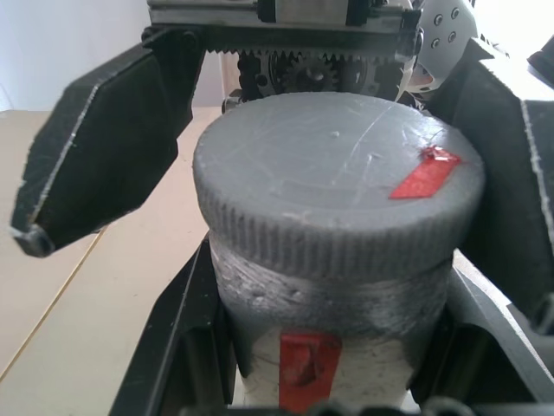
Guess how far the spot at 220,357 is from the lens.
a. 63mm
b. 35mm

a. 63mm

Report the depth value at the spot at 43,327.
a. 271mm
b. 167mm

a. 271mm

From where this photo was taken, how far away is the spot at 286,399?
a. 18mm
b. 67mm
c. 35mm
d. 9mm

b. 67mm

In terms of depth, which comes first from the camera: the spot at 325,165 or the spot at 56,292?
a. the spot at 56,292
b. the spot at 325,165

b. the spot at 325,165

